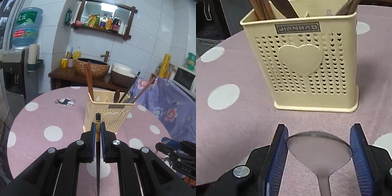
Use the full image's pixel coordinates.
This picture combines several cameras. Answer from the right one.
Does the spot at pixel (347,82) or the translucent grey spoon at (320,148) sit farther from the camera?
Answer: the spot at pixel (347,82)
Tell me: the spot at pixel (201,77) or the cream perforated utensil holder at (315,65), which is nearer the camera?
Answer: the cream perforated utensil holder at (315,65)
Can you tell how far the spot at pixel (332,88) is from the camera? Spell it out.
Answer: twelve inches
